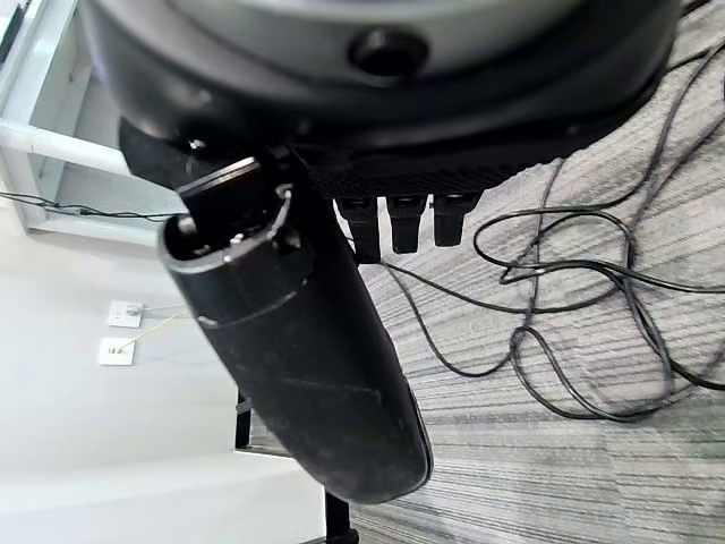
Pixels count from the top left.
<question>Along the viewing direction, how far away is the point at (74, 227)? No need to be exact.</question>
<answer>0.95 m, roughly.</answer>
<question>Compare the point at (330, 475) with the point at (65, 330): which one is closer to the camera?</question>
<answer>The point at (330, 475) is the nearer one.</answer>
<question>How far is the point at (136, 346) from me, looking through this camera? No need to be exact.</question>
<answer>The depth is 1.02 m.</answer>
<question>Give me the depth of the point at (93, 158). No need to be exact.</question>
<answer>I'd say 0.83 m.</answer>
<question>From the camera, how far is the point at (503, 160)? No need to be exact.</question>
<answer>The point at (503, 160) sits about 0.06 m away.</answer>
<question>Camera distance of the point at (78, 388)? No need to be exact.</question>
<answer>Its depth is about 0.91 m.</answer>
<question>What's the as-the-crow-flies distance from the point at (74, 227) to the point at (65, 330)? No need to be exact.</question>
<answer>Close to 0.29 m.</answer>
